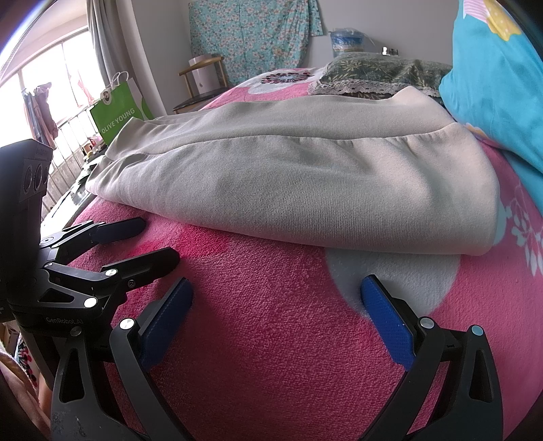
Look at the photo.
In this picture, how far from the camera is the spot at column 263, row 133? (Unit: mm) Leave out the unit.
152
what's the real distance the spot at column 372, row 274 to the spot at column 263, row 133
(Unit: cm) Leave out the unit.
12.6
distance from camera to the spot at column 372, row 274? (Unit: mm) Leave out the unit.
107
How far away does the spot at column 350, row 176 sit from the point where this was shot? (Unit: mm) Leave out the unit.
111
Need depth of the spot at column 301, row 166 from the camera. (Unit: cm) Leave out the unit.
12.0
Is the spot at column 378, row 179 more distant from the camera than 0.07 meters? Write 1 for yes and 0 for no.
1
